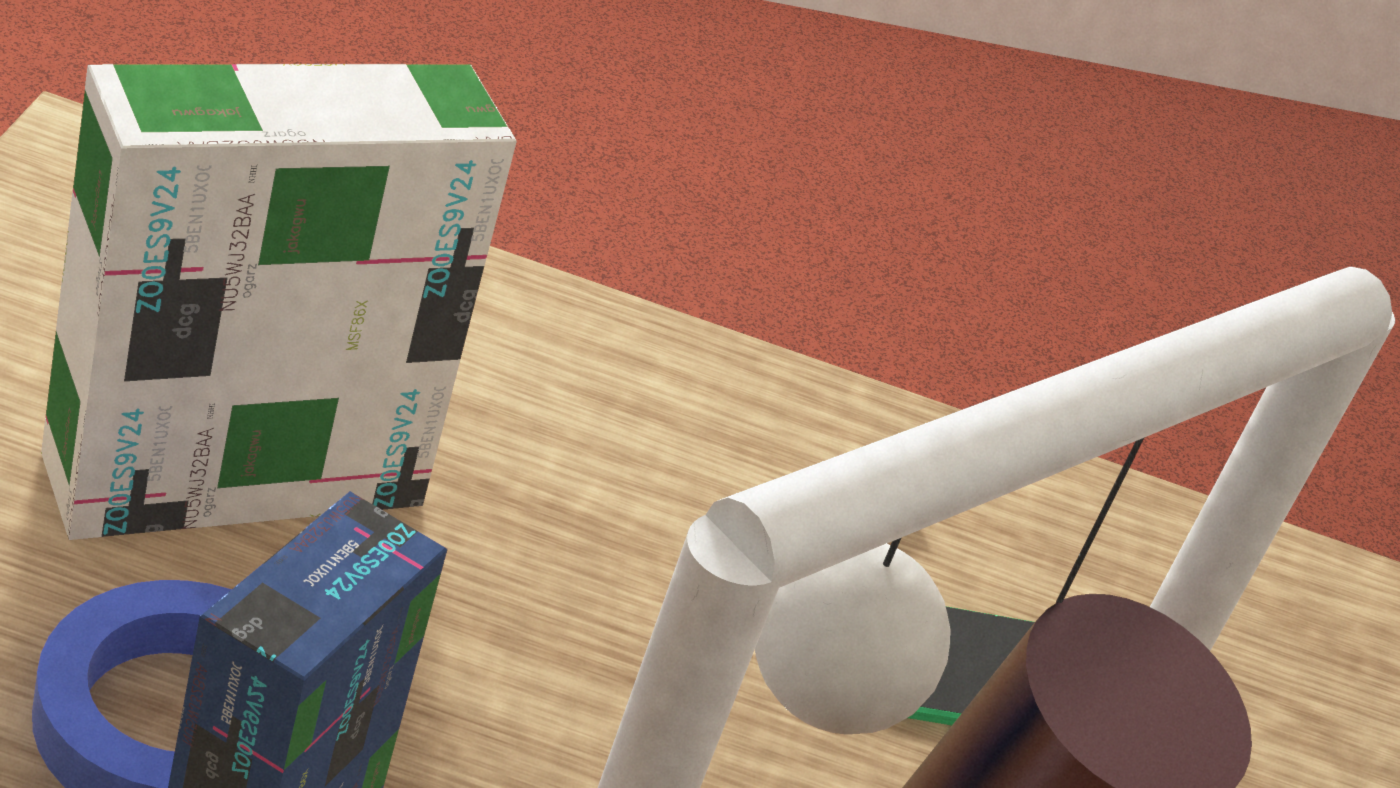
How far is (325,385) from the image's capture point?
100.6 cm

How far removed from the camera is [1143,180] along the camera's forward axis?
3248mm

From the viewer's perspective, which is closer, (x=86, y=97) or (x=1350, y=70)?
(x=86, y=97)

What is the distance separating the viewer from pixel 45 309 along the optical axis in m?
1.120

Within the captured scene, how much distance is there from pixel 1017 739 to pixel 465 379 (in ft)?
1.628

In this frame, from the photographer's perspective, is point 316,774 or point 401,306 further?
point 401,306

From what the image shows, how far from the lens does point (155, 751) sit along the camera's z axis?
897 mm

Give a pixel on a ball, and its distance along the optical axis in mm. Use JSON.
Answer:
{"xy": [856, 643], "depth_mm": 641}

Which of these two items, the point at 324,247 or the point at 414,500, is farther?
the point at 414,500

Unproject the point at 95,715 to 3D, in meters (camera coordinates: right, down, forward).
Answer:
(-0.236, 0.125, 0.903)

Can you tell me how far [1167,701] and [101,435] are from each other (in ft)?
1.537

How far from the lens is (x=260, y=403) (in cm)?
99.7

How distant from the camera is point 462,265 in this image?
3.254ft

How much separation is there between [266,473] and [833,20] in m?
2.449

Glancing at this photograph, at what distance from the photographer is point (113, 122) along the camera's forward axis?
89.2cm

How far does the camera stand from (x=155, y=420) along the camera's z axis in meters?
0.979

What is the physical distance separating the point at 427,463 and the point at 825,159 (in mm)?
2049

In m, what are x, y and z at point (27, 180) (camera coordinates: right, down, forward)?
(-0.347, -0.110, 1.195)
